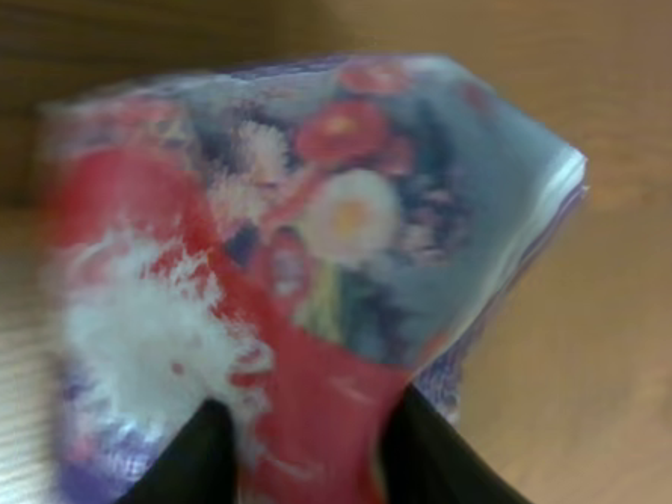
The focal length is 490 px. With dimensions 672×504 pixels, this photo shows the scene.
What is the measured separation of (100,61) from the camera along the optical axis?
14.8 centimetres

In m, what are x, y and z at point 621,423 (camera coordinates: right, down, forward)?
(0.243, 0.146, 0.436)

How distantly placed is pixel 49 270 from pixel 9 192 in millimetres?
26

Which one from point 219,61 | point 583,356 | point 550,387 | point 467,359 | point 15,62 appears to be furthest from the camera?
point 583,356

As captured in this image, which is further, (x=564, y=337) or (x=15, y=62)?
(x=564, y=337)

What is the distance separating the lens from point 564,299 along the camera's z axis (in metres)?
0.354

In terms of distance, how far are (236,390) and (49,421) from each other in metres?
0.100

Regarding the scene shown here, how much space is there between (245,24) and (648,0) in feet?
1.271

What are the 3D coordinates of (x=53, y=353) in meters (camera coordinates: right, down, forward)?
(-0.088, 0.032, 0.146)

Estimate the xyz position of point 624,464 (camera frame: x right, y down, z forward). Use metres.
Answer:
(0.252, 0.186, 0.448)

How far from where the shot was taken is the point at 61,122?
0.142m

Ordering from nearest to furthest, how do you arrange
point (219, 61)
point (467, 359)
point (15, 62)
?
point (15, 62)
point (219, 61)
point (467, 359)

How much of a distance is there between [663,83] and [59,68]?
0.486m

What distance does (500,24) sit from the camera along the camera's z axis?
283mm

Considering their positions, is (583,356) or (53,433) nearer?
(53,433)

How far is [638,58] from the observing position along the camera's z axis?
0.407 meters

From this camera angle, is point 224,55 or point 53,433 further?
point 224,55

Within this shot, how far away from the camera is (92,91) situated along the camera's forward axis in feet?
0.483

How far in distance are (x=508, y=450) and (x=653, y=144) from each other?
0.296 metres

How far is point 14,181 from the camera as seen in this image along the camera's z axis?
0.136 m

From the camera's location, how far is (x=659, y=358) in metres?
0.485

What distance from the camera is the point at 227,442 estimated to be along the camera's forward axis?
0.076 meters

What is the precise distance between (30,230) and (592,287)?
0.374m
